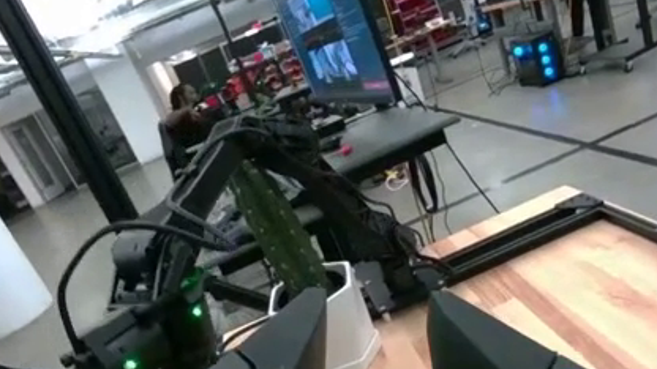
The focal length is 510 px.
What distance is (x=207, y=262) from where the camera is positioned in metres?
1.281

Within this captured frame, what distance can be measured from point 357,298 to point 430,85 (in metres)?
5.928

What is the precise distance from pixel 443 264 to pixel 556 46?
191.80 inches

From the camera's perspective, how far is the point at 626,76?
176.05 inches

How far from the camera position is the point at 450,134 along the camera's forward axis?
497.7cm

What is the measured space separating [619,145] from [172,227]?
345.2 cm

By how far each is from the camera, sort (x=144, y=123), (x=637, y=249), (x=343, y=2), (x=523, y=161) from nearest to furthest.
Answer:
(x=637, y=249) → (x=343, y=2) → (x=523, y=161) → (x=144, y=123)

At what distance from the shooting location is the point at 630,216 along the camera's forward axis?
84.8 cm

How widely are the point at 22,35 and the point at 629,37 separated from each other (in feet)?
19.048

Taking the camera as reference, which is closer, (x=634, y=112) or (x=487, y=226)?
(x=487, y=226)

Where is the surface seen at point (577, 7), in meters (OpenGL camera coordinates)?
(2.410, 1.712, -5.066)

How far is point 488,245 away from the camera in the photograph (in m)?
0.937

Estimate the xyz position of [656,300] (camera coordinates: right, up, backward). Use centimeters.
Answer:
(43.0, -15.2, -65.7)

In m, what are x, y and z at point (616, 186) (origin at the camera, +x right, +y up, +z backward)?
(1.588, -0.015, -2.812)

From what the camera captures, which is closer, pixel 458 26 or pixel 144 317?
pixel 144 317

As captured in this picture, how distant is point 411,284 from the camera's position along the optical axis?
87.1cm

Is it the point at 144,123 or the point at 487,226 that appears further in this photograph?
the point at 144,123

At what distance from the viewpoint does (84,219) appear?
5.284 metres

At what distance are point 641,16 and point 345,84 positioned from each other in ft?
15.085

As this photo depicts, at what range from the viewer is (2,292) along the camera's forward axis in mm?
3950

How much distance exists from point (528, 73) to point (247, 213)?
5226mm

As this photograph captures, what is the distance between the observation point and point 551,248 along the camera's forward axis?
87.0 centimetres

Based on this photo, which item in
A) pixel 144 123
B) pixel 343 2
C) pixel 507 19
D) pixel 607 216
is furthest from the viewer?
pixel 507 19
